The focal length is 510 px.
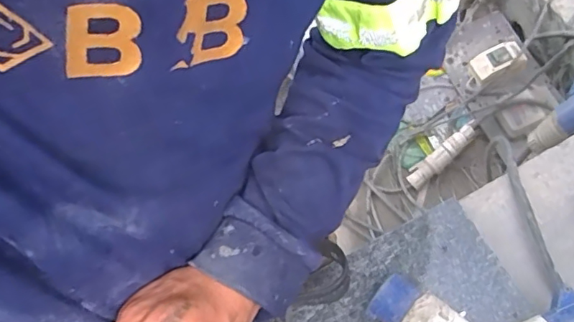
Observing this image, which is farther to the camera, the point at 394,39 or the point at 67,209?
the point at 394,39

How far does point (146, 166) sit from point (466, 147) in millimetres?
1179

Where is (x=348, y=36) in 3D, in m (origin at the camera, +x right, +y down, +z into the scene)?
(0.041, -0.078, 0.333)

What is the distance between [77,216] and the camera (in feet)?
0.835

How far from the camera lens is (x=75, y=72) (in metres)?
0.199

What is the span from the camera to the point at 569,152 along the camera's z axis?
1.741 ft

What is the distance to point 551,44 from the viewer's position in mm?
1291

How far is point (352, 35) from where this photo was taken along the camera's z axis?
32.9cm

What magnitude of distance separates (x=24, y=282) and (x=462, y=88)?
1283 millimetres

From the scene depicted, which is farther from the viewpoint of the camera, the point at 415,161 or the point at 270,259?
the point at 415,161

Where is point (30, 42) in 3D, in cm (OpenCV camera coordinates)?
(-8.1, -3.7, 18.6)

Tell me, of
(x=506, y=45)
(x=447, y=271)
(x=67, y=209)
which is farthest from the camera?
(x=506, y=45)

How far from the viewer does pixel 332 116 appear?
1.144 feet

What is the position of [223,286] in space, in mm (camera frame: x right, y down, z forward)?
(-37, 77, 313)

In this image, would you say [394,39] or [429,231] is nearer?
[394,39]

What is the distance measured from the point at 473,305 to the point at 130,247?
1.015 ft

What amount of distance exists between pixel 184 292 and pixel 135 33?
16.0 cm

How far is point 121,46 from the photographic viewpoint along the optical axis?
198 mm

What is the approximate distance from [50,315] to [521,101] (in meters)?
1.282

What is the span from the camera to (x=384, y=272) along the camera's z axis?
0.477 meters

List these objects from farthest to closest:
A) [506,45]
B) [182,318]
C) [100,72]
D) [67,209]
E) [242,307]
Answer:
[506,45]
[242,307]
[182,318]
[67,209]
[100,72]

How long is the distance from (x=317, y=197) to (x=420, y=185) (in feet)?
3.258

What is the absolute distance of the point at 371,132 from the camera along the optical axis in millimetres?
358
